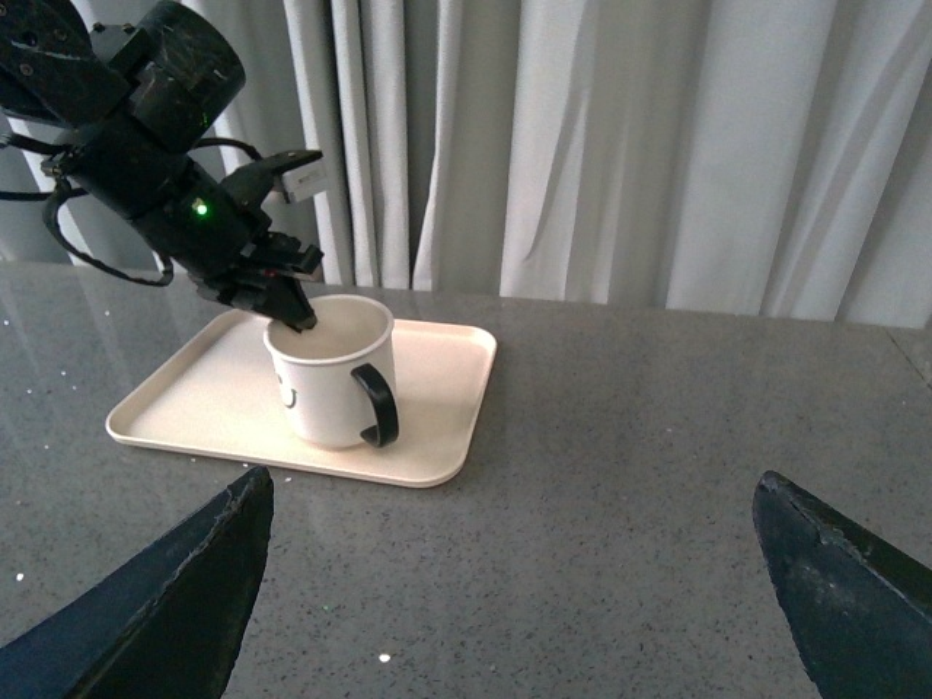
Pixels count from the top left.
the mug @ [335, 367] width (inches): 3
